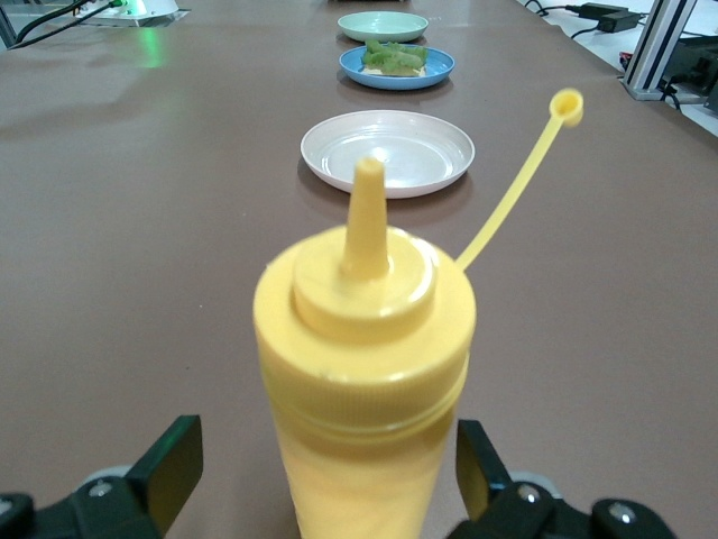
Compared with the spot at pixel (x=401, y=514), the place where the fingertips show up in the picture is higher.
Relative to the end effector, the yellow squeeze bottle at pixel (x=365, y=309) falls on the right.
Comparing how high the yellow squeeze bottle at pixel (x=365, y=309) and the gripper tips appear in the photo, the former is higher.
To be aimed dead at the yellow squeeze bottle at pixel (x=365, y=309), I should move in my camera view up.
